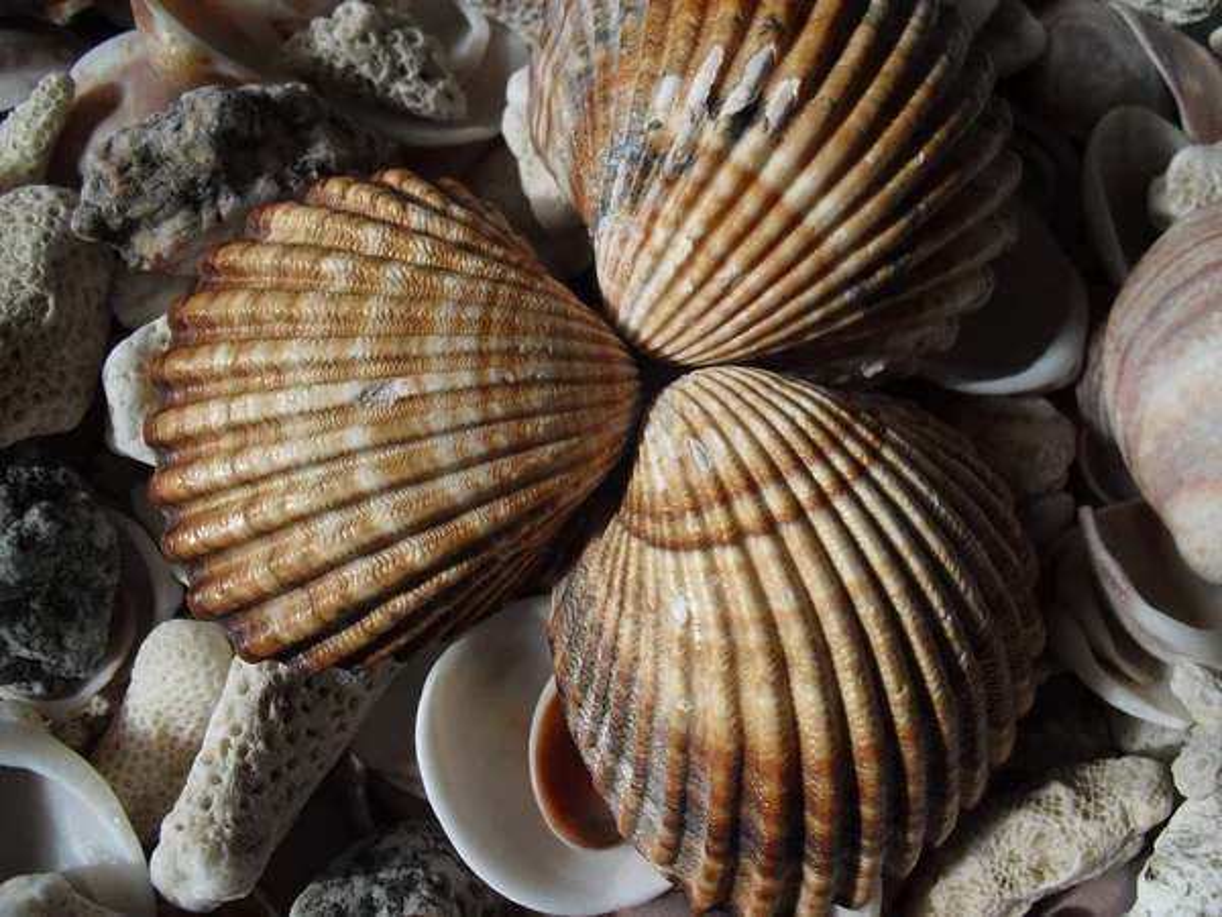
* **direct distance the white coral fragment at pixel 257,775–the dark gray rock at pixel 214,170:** 1.6 in
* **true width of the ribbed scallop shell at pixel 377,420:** 1.2 in
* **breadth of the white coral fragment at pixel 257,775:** 0.3 in
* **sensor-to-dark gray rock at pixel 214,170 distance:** 5.1 in
